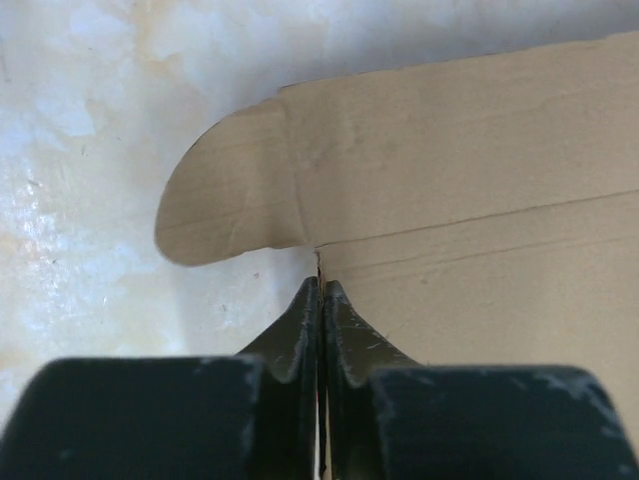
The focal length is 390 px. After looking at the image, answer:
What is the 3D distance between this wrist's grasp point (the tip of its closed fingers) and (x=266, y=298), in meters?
0.059

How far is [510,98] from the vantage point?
0.609ft

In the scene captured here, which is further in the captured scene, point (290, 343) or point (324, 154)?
point (324, 154)

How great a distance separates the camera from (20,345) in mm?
174

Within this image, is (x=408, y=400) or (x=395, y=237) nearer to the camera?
(x=408, y=400)

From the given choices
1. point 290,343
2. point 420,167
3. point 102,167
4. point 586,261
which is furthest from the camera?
point 586,261

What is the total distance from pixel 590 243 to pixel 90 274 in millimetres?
260

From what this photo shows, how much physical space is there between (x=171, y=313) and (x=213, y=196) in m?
0.062

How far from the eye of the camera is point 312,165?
0.176m

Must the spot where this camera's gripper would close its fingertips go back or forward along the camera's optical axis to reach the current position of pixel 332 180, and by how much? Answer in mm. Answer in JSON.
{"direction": "forward", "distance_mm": 30}

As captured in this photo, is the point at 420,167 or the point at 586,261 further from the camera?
the point at 586,261

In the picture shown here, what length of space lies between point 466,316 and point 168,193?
6.56 inches

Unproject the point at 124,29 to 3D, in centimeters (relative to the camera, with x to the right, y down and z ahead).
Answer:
(-7.7, -8.1, 14.7)

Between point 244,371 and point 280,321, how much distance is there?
69mm

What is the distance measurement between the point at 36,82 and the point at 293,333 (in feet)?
0.460

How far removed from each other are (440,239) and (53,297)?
18.3cm

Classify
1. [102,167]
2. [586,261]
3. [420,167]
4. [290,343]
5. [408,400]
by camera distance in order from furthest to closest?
[586,261]
[420,167]
[102,167]
[290,343]
[408,400]

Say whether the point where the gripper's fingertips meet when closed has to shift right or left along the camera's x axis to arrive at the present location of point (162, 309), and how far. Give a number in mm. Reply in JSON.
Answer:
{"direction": "left", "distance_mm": 79}

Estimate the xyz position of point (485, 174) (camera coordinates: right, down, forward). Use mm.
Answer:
(80, -33, 194)

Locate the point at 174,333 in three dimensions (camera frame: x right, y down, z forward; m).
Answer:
(-0.074, 0.046, 0.191)

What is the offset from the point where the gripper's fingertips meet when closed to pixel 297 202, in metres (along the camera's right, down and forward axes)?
(-0.014, -0.037, 0.030)

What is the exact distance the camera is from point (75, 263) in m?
0.169

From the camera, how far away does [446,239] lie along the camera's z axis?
0.200 metres

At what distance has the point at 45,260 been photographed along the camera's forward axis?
165mm

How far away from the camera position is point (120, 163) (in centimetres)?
16.1

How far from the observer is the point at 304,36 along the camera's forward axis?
0.541 ft

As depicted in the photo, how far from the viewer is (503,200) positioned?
200 millimetres
